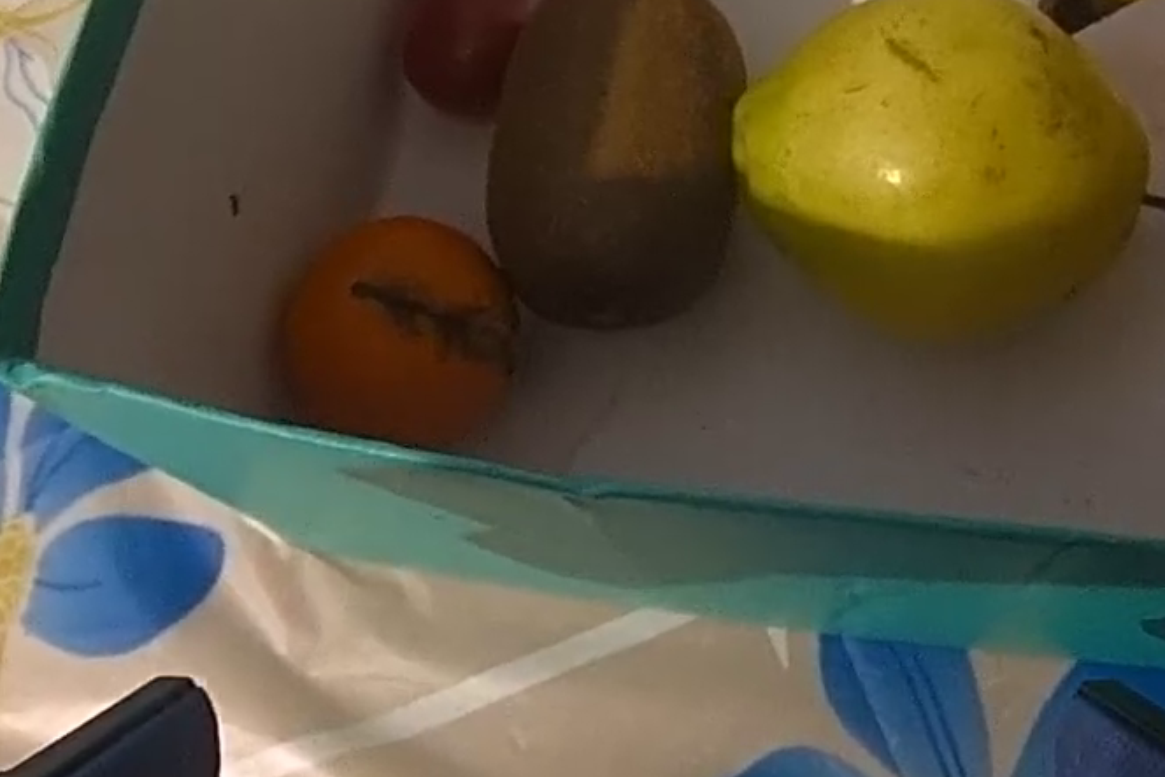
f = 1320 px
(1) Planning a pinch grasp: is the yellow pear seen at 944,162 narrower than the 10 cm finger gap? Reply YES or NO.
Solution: YES
